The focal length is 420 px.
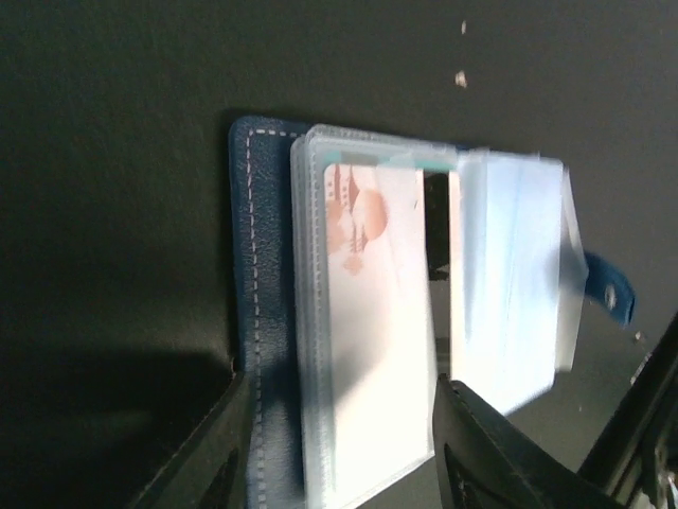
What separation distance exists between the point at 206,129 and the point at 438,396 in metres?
0.078

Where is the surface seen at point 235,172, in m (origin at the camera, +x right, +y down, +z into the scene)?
(-0.023, -0.019, 0.090)

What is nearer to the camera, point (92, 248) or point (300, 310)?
point (92, 248)

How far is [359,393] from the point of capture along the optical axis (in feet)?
0.349

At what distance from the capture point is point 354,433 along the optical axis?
0.347 feet

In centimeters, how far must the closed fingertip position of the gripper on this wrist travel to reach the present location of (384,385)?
2.0

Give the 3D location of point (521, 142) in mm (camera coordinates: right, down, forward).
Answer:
(77, -49, 175)

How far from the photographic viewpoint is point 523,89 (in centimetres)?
17.3

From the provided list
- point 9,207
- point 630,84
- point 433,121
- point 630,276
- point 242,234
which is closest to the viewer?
point 9,207

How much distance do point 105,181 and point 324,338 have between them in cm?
5.7

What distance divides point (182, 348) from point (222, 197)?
3.4cm

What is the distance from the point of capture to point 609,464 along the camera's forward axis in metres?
0.280

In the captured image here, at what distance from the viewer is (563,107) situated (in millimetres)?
197

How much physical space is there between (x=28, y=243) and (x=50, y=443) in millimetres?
37

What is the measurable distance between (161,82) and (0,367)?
6.0 centimetres

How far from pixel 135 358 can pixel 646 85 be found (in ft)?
1.095

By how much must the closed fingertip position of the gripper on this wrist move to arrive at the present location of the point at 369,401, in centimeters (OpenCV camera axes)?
(0.7, 0.4, 1.3)

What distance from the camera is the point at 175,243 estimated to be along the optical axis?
0.088 meters

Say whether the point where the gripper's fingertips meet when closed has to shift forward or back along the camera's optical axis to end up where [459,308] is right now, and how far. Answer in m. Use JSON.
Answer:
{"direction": "forward", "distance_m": 0.037}

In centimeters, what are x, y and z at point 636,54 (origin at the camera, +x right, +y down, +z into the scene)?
(18.3, -12.6, 25.5)

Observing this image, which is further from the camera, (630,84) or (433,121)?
(630,84)

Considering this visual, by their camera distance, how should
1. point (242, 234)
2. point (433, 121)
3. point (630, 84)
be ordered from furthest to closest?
point (630, 84) > point (433, 121) > point (242, 234)

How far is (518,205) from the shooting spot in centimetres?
15.0

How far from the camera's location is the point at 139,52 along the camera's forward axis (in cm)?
8.1

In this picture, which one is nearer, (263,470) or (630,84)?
(263,470)

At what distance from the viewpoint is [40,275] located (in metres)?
0.073

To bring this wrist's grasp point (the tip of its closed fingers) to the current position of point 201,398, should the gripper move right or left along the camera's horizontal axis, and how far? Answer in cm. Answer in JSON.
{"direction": "left", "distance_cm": 3.2}
